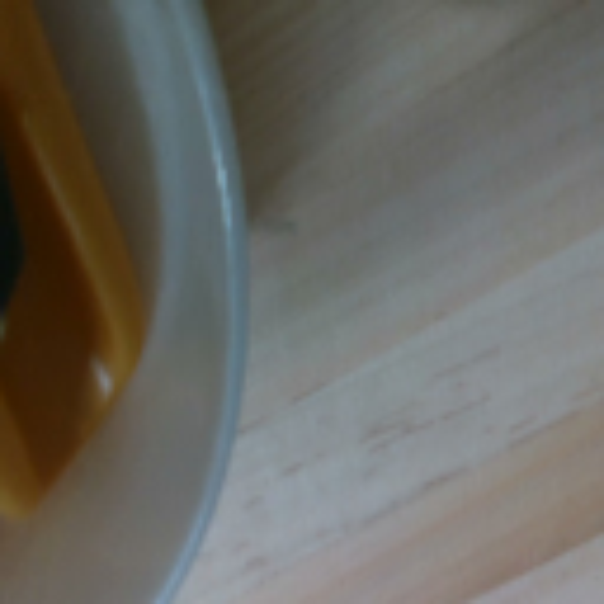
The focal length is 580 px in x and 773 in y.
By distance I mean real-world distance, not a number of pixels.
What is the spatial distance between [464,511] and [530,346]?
0.04 m

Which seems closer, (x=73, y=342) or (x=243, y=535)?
(x=73, y=342)

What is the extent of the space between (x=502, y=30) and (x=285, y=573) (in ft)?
0.35

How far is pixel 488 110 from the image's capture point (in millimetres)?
114

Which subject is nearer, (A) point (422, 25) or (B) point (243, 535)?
(A) point (422, 25)

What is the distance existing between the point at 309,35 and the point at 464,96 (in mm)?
31

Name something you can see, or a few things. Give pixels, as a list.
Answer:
- bowl (176,309)

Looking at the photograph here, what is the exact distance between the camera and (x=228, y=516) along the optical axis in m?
0.15

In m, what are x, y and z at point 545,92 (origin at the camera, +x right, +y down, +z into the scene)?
(0.047, -0.030, 0.113)

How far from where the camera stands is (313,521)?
147 millimetres

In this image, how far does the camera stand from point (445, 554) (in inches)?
6.00

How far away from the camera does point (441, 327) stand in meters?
0.13

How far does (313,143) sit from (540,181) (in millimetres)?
47

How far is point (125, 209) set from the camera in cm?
10.5

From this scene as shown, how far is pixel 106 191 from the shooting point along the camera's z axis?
0.341ft

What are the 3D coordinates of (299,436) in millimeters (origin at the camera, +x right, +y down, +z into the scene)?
(-1, 24, 138)

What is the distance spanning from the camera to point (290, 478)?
142 millimetres
